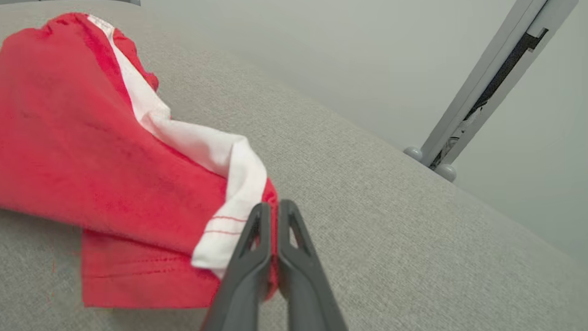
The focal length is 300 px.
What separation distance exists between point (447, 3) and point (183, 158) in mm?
532

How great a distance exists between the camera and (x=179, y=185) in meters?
0.14

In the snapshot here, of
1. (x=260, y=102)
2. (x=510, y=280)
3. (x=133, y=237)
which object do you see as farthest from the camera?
(x=260, y=102)

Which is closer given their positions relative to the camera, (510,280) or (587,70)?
(510,280)

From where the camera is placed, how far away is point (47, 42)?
198 mm

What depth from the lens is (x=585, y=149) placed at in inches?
18.92

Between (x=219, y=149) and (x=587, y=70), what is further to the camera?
(x=587, y=70)

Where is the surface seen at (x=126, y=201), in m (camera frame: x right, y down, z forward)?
(-0.079, 0.017, 0.137)

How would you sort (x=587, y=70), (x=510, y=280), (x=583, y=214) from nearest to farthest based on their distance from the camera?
(x=510, y=280)
(x=587, y=70)
(x=583, y=214)

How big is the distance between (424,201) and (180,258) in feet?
0.81

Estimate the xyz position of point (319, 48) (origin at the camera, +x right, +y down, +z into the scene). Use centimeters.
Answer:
(5.2, -24.8, 66.6)

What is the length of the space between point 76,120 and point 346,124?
0.30 metres

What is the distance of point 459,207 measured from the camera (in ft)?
1.02

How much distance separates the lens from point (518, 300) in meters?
0.23

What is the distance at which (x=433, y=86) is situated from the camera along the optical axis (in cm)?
57.2

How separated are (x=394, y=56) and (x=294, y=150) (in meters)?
0.39

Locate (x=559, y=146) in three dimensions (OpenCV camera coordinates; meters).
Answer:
(0.417, -0.030, 0.500)

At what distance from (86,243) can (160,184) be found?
1.85 inches

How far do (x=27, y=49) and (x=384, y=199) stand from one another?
0.958 ft

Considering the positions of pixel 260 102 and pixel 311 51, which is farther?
pixel 311 51

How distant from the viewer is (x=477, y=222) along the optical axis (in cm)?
30.0

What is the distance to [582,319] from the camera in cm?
24.1

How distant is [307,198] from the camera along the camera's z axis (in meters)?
0.25
